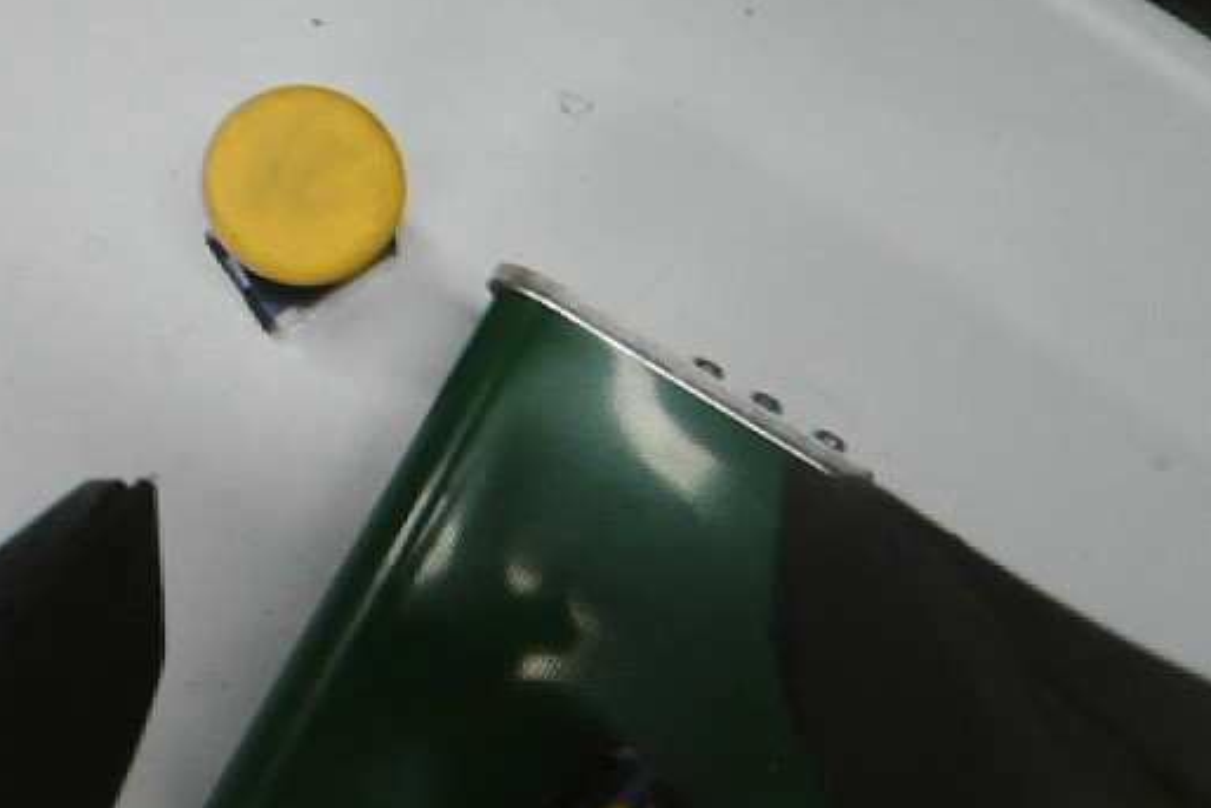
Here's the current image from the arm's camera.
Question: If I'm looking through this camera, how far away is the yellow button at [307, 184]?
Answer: Roughly 217 mm.

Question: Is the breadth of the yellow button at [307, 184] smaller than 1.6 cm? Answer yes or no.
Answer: No

